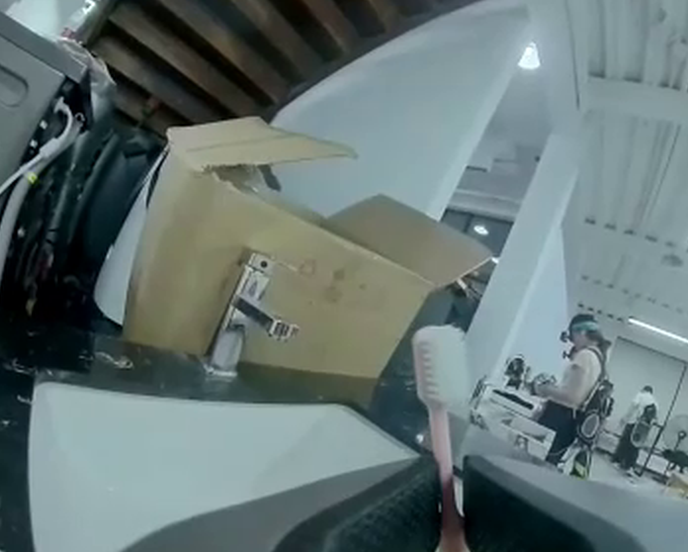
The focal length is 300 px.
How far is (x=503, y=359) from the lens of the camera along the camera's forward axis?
4.606 ft

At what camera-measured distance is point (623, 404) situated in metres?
2.51

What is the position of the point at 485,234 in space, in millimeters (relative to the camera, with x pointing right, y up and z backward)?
(2708, 888, -5427)

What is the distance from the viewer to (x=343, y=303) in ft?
1.83

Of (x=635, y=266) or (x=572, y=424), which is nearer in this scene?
(x=572, y=424)

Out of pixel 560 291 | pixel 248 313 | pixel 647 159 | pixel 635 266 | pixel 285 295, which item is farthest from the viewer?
pixel 560 291

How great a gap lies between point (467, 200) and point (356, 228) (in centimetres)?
565.6

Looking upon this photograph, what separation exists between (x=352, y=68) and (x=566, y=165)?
145.6 centimetres

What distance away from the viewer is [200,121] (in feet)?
6.31

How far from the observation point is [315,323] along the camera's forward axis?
53.8 cm

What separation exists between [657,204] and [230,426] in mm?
3070

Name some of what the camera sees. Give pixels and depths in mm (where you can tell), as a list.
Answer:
- toothbrush [439,361]: 92 mm
- cardboard box [267,281]

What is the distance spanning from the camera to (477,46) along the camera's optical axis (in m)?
1.20

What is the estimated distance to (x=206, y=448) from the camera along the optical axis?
0.800ft

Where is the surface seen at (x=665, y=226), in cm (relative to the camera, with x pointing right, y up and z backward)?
(278.2, 58.5, -168.3)

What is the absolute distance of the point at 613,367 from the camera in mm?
2756

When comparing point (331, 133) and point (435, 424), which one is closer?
point (435, 424)

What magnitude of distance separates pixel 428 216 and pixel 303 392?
731 millimetres
